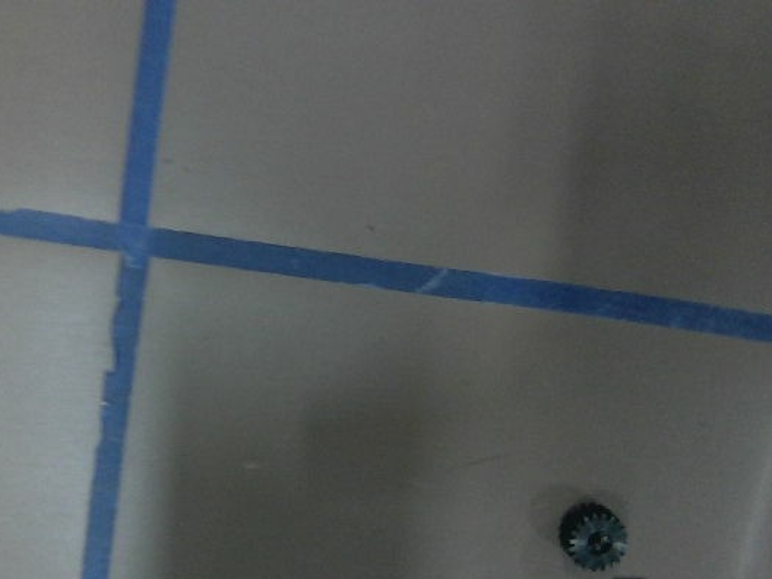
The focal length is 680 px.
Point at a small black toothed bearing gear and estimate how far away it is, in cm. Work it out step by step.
Location: (592, 534)
Edges: (567, 511), (618, 562)
Apparent size = √((618 - 567)² + (562 - 511)²) = 72 px
Real size ≈ 2.5 cm
Depth = focal length · real size / apparent size = 680 · 2.5 / 72 = 23.6 cm
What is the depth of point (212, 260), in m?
0.218
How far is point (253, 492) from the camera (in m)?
0.230
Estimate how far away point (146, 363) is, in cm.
22.3
